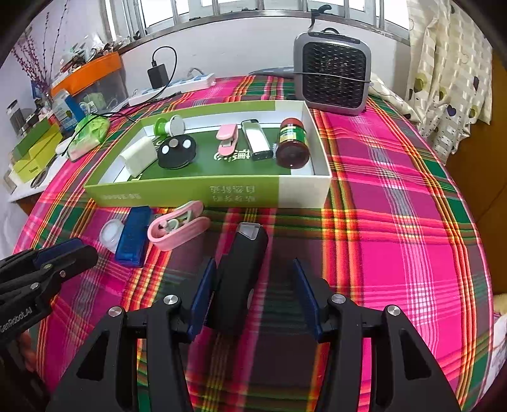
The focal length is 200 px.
| the lighter located at [256, 139] ↔ the white charger located at [139, 157] distance | 5.2 inches |
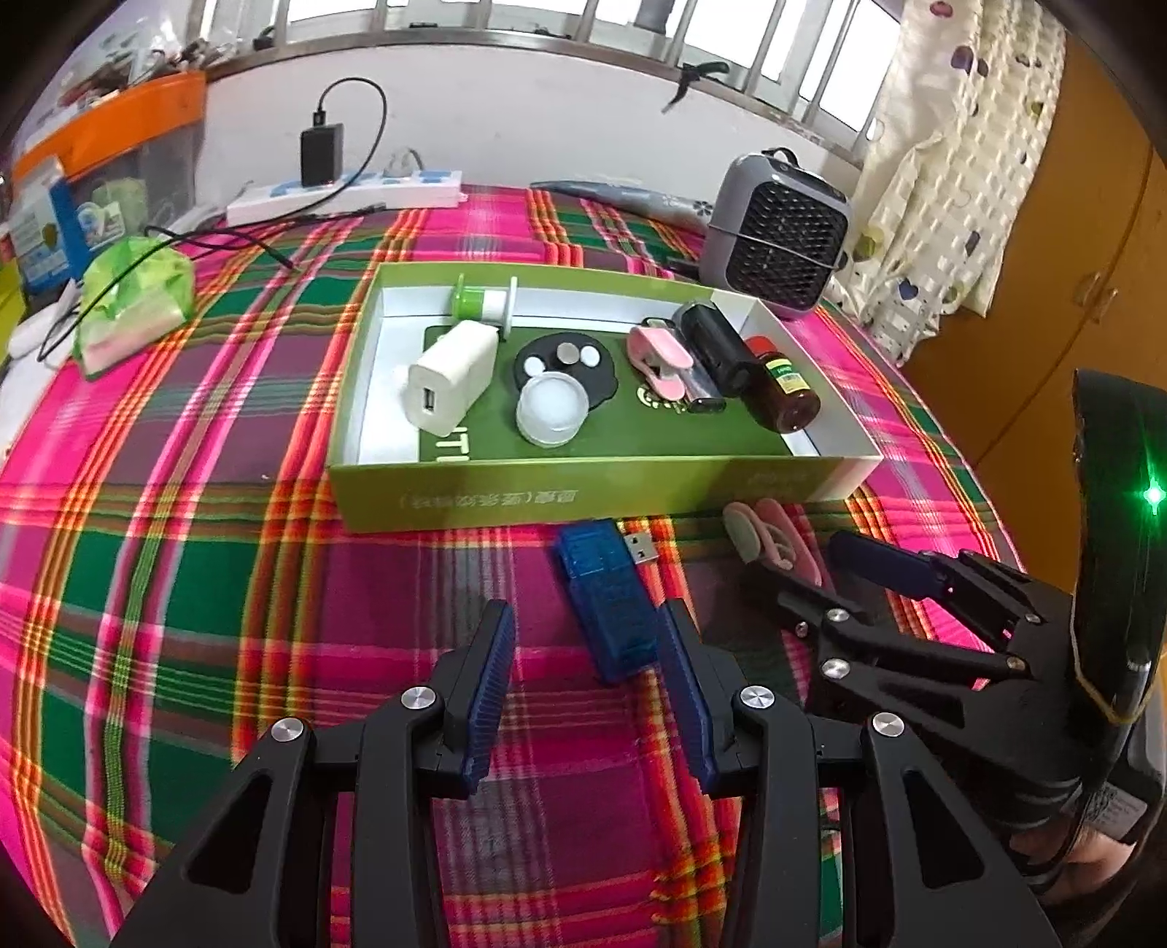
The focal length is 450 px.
| the blue USB stick located at [609, 601] ↔ the white cap located at [551, 408] distance | 3.0 inches |
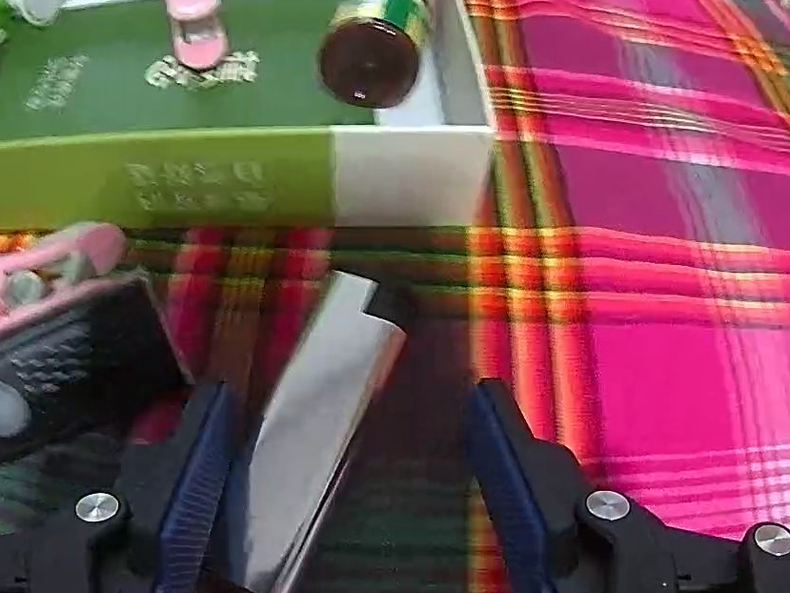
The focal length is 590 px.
| the black case located at [46, 370] ↔ the shallow green box located at [46, 184] distance | 2.1 inches |
